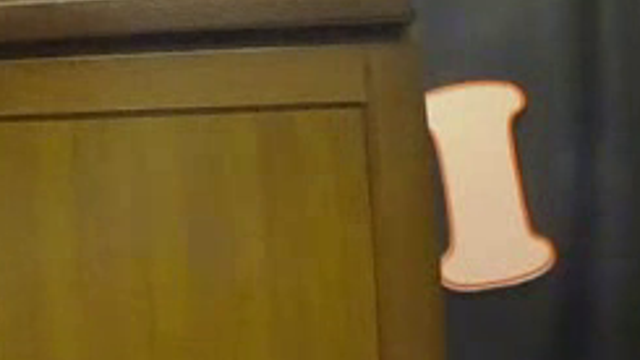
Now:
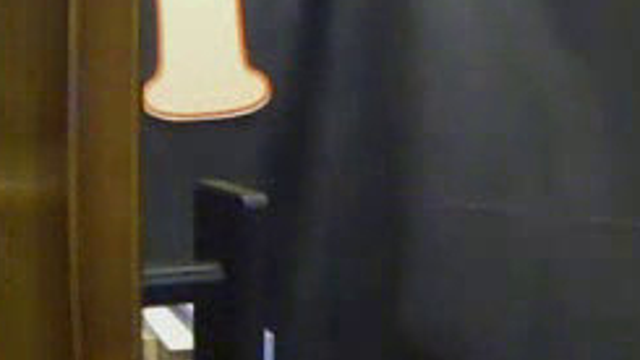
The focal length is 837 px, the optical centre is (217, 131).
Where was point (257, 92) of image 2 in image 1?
[543, 256]
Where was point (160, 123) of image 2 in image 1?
[457, 295]
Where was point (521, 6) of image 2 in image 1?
out of view
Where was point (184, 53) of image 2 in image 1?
[473, 226]
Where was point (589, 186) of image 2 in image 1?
out of view
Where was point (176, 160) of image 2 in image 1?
[475, 327]
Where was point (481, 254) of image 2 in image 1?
out of view
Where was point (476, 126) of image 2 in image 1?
out of view
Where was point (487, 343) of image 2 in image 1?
out of view
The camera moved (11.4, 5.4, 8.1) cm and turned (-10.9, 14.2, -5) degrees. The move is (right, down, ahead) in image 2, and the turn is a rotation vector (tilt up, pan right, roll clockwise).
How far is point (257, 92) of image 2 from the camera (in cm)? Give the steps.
In image 1: (543, 256)
Lens distortion: too large to triangulate
Depth ≈ 115.1 cm
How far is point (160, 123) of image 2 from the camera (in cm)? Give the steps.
In image 1: (457, 295)
Lens distortion: too large to triangulate
Depth ≈ 112.4 cm
